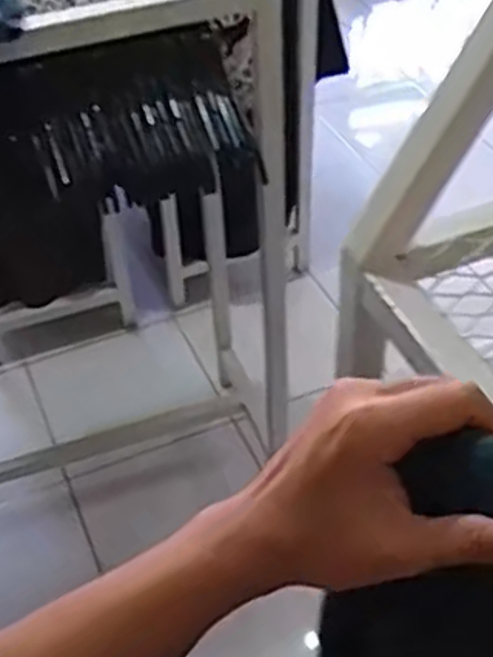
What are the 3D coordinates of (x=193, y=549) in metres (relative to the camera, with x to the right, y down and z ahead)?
(-0.025, 0.103, 0.396)

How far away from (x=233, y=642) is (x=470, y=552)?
48.11 inches

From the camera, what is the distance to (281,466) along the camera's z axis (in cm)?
39.1

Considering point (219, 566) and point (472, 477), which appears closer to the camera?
point (472, 477)

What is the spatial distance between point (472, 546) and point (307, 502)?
0.228ft

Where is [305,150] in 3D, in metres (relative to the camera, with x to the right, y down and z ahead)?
(0.145, -0.435, 2.150)

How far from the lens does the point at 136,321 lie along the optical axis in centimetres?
224.4

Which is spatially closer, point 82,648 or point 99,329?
point 82,648

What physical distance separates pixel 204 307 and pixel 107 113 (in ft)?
3.374

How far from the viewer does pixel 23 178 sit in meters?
1.451

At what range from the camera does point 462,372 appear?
0.609 m

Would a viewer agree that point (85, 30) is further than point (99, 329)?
No

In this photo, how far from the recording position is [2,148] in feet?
4.342

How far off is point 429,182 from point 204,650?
105.9 cm

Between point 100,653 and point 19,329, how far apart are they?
1.769 metres

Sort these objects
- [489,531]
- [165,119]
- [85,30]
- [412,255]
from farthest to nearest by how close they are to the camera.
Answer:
[165,119]
[85,30]
[412,255]
[489,531]

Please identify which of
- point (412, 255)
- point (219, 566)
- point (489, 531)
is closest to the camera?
point (489, 531)

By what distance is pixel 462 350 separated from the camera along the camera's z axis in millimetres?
620

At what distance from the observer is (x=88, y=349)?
2217 millimetres

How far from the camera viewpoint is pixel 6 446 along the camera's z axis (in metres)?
2.293

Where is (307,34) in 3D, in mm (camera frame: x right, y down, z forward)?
(136, -655, 1975)

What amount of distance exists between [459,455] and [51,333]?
6.190 ft

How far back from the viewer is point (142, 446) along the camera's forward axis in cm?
188.0
